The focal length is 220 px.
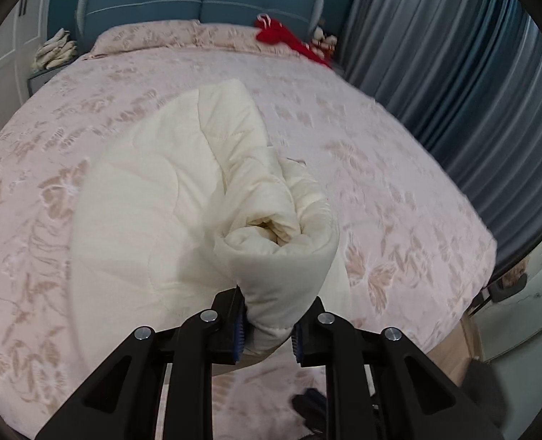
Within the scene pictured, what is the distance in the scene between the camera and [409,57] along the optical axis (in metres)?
1.03

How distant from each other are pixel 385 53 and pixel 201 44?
1.36 metres

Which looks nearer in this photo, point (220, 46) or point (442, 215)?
point (442, 215)

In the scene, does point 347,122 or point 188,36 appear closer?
point 347,122

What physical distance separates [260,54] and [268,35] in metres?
0.19

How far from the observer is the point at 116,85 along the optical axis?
0.49m

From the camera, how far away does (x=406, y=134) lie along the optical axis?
829mm

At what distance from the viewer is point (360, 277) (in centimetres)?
29.4

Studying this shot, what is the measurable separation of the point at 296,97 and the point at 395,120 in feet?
1.92

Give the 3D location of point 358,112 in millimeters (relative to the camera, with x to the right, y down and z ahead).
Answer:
(356, -437, 775)

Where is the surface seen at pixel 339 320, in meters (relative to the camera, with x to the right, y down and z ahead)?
(0.026, 0.038, 0.074)

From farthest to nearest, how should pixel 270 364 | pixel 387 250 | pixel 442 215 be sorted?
pixel 442 215, pixel 387 250, pixel 270 364

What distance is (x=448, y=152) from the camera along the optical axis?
1.00 metres

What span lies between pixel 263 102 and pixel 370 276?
532 mm

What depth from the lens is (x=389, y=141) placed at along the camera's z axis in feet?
2.19

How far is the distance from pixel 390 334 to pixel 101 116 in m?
0.63

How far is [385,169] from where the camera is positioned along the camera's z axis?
525mm

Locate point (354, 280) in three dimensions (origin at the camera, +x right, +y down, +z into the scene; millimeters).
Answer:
(118, 86, 289)

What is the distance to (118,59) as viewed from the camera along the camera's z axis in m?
0.68

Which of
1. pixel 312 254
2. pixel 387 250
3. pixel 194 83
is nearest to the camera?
pixel 312 254

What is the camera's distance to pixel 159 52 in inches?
31.33

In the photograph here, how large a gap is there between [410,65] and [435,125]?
0.51m

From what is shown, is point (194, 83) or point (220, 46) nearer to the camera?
point (194, 83)
